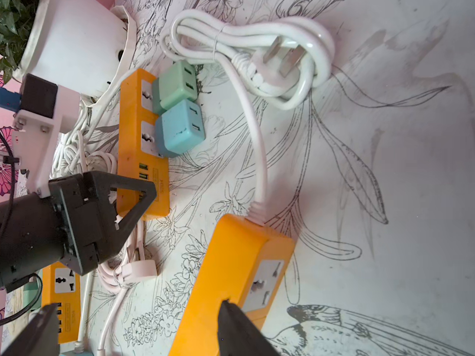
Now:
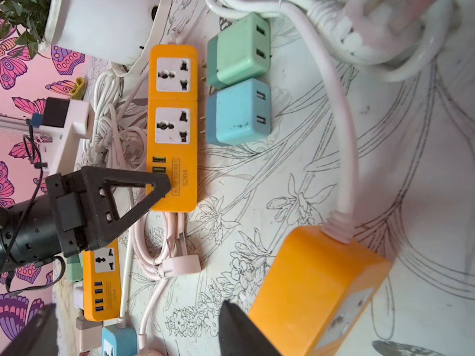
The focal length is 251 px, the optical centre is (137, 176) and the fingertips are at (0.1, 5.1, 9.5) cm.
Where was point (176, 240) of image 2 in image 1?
[135, 249]
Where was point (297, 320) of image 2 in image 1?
[227, 288]
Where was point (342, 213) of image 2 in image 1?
[258, 202]
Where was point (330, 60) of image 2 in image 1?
[246, 92]
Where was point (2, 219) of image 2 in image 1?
out of view
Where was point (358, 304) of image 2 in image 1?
[273, 274]
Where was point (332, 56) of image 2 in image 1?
[247, 90]
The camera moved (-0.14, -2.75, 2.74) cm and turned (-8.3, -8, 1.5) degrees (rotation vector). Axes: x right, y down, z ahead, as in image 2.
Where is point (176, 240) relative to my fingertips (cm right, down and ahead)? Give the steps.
In image 1: (135, 249)
Lens distortion: small
With the camera's turn undone = (135, 249) rotated by (8.3, 8, -1.5) degrees = (171, 211)
Shift in y = 211 − 240 = -29 px
Pixels from centre = 211 − 176 = 35 px
Depth = (focal length × move down − pixels from centre × move ahead) ÷ shift = (251 × (-2.75) − 35 × 2.74) ÷ (-29) = (-690.25 − 95.9) ÷ (-29) = -786.15 ÷ (-29) = 27.1 cm
Right of the camera ≈ 4.3 cm
Down from the camera ≈ 6.5 cm
Offset = (right, down, depth) − fingertips = (4.3, 6.5, 27.1) − (0.1, 5.1, 9.5) = (4.2, 1.4, 17.6) cm
If I closed now, would that point be between the fingertips? no
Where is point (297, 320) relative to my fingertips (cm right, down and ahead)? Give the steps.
In image 1: (227, 288)
Lens distortion: small
With the camera's turn undone = (227, 288) rotated by (8.3, 8, -1.5) degrees = (265, 249)
Shift in y = 249 − 320 = -71 px
Pixels from centre = 249 − 176 = 73 px
Depth = (focal length × move down − pixels from centre × move ahead) ÷ shift = (251 × (-2.75) − 73 × 2.74) ÷ (-71) = (-690.25 − 200.02) ÷ (-71) = -890.27 ÷ (-71) = 12.5 cm
Right of the camera ≈ 8.0 cm
Down from the camera ≈ 6.7 cm
Offset = (right, down, depth) − fingertips = (8.0, 6.7, 12.5) − (0.1, 5.1, 9.5) = (7.9, 1.6, 3.0) cm
If I closed now, would that point be between the fingertips? no
